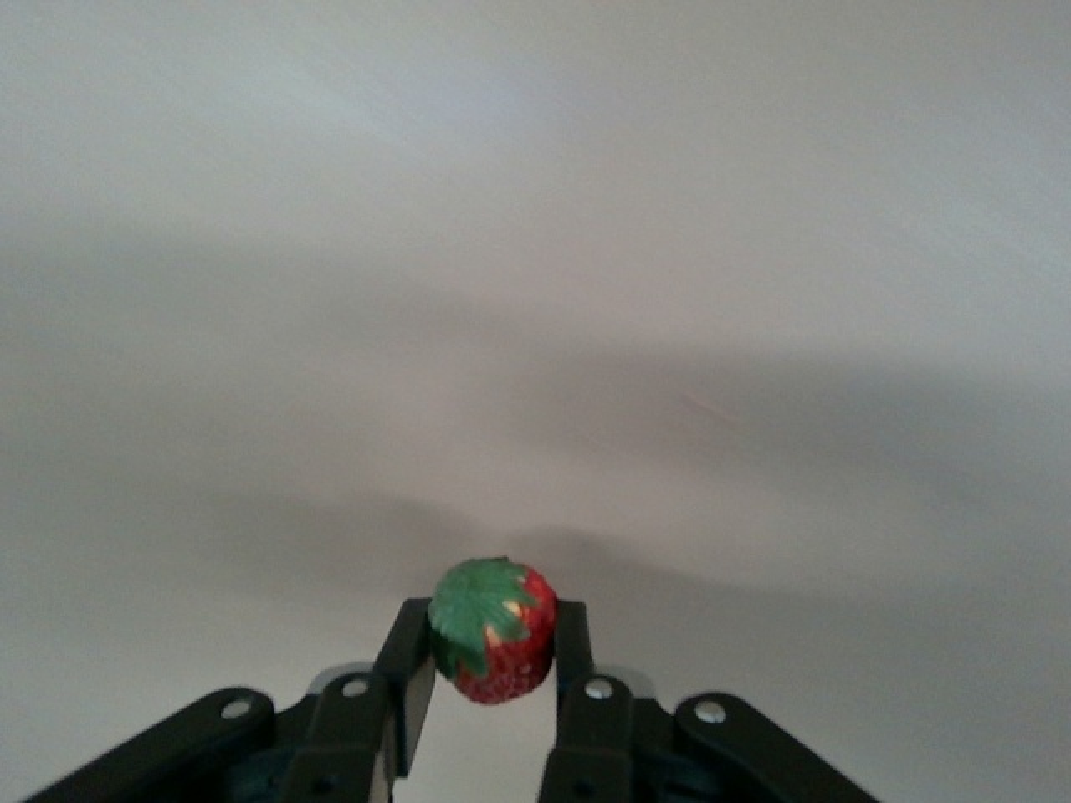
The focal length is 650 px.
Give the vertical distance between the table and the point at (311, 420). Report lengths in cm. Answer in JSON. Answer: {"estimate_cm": 0.0}
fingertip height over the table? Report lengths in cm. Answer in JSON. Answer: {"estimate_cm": 4.4}
